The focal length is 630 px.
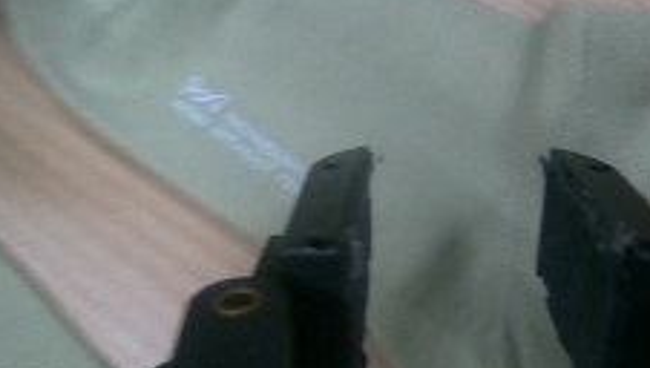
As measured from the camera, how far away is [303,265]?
71 millimetres

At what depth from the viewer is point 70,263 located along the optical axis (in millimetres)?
150

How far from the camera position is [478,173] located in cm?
12.4

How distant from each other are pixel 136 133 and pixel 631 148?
0.11 metres

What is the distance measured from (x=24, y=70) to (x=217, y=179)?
61 mm

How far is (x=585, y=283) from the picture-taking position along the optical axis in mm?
78

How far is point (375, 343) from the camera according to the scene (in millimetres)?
128

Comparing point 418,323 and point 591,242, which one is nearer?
point 591,242

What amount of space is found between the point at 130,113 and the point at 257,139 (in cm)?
3.6

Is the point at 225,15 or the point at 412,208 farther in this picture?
the point at 225,15

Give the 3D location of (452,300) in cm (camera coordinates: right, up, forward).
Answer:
(2.4, -2.2, 11.6)

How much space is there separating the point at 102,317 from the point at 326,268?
9.1 cm

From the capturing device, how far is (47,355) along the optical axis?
0.471ft

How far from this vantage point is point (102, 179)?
15.5cm

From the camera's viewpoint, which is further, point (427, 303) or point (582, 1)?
point (582, 1)

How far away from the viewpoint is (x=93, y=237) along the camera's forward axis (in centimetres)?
15.1

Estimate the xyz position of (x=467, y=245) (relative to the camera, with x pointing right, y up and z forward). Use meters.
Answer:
(0.028, -0.012, 0.119)
